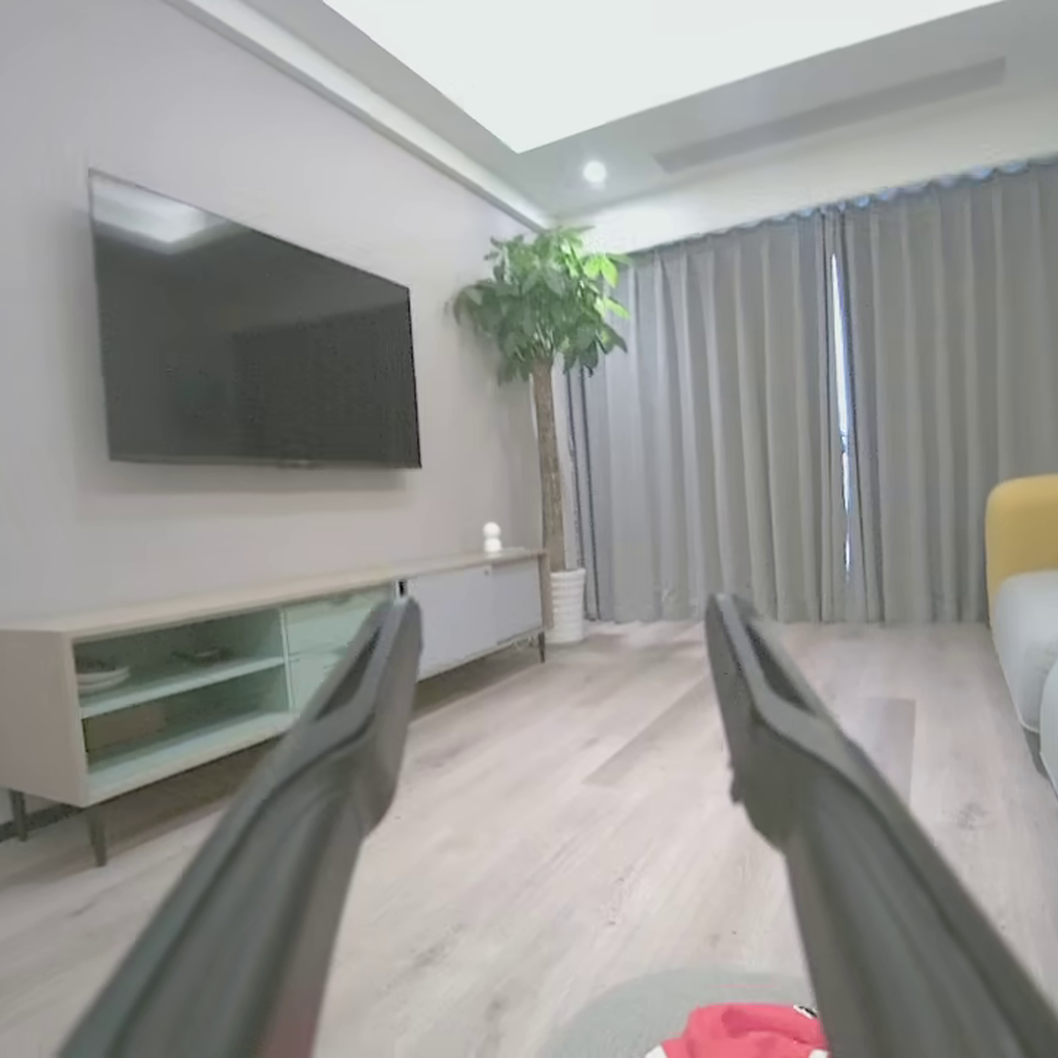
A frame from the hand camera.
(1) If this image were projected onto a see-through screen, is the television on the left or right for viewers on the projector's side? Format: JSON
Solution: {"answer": "left"}
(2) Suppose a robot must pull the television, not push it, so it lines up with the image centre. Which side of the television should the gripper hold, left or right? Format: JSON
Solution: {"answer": "right"}
